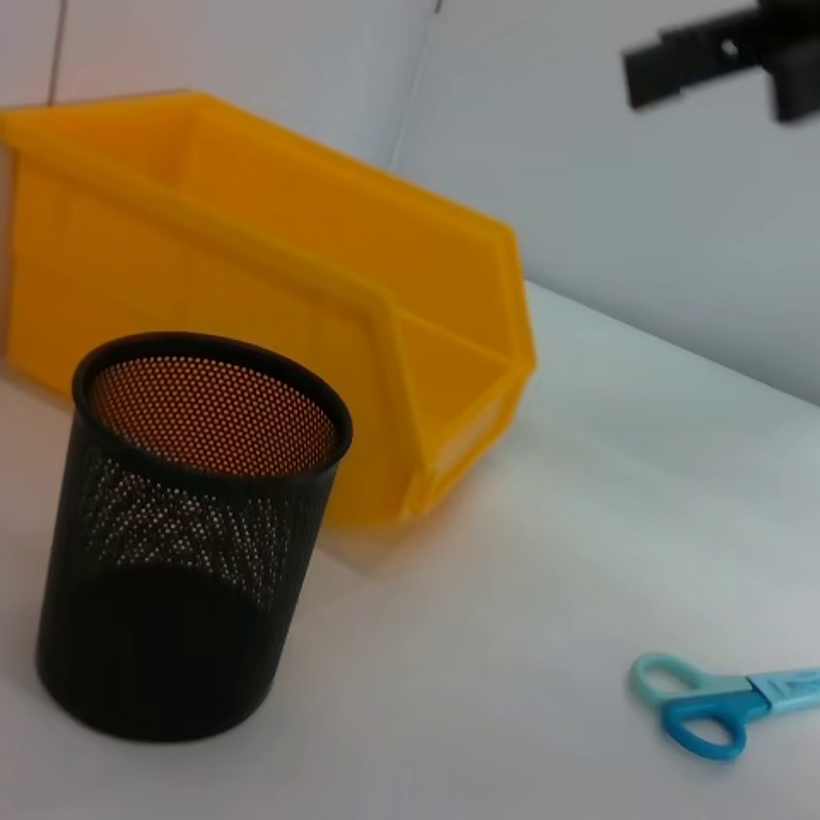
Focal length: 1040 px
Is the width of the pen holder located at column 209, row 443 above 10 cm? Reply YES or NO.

NO.

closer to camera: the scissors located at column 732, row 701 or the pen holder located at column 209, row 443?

The pen holder.

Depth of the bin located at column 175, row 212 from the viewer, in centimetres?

40.1 cm.

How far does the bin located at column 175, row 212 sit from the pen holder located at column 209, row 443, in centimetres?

10.1 cm.

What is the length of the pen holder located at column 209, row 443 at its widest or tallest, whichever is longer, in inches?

5.0 in.

